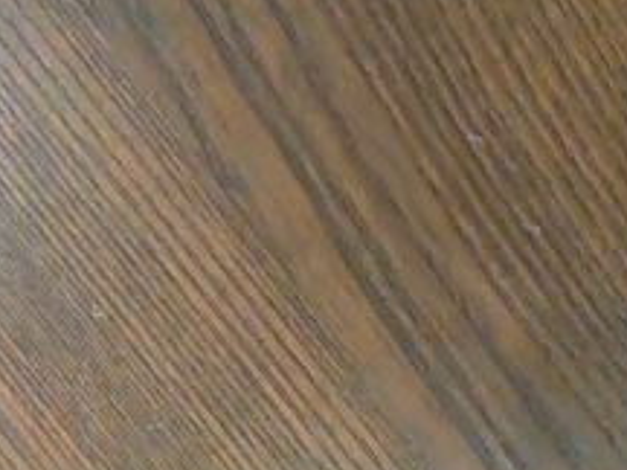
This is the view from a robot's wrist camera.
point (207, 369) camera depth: 166 millimeters
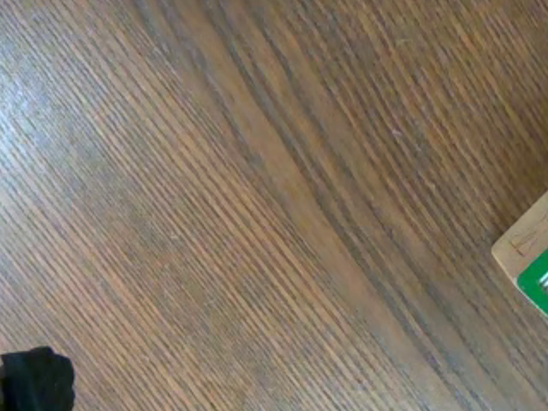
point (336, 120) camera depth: 154 millimeters
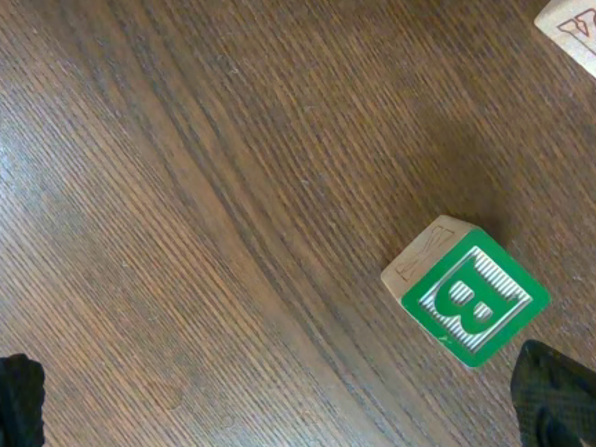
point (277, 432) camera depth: 167 millimeters
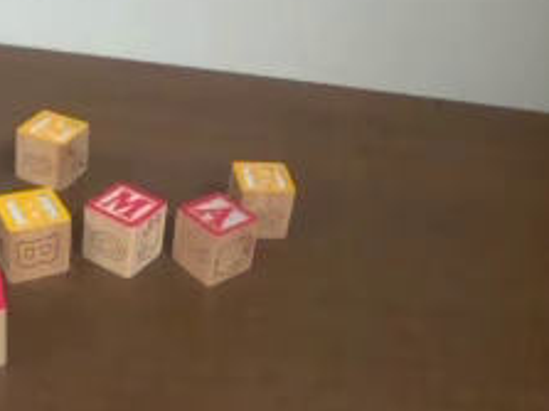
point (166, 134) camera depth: 526 millimeters
